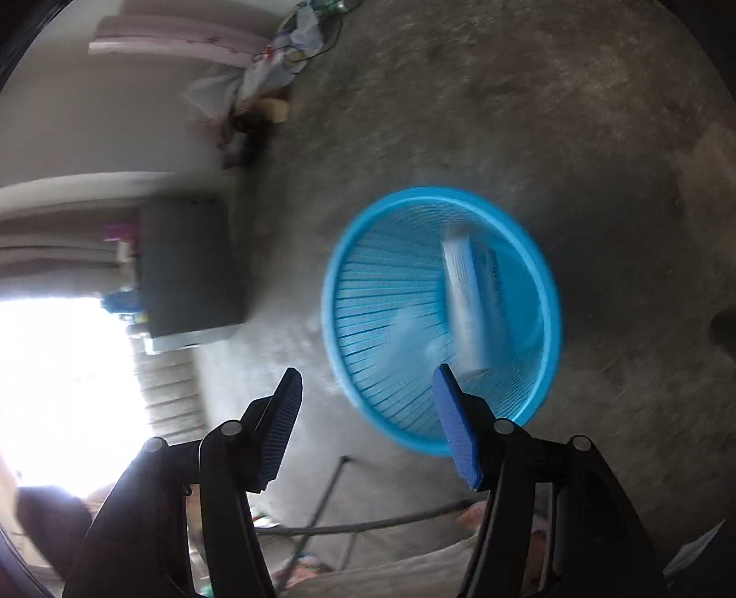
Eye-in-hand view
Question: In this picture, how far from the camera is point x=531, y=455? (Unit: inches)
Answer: 2.4 inches

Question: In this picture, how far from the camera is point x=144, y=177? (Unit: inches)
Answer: 29.6 inches

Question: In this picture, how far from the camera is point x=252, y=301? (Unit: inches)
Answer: 37.4 inches

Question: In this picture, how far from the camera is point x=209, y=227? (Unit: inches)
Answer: 40.3 inches

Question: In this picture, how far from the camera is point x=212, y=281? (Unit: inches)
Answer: 38.4 inches

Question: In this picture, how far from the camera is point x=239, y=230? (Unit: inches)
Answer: 39.0 inches

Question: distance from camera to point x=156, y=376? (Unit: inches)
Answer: 71.4 inches

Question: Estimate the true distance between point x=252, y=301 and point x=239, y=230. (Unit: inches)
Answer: 11.5 inches

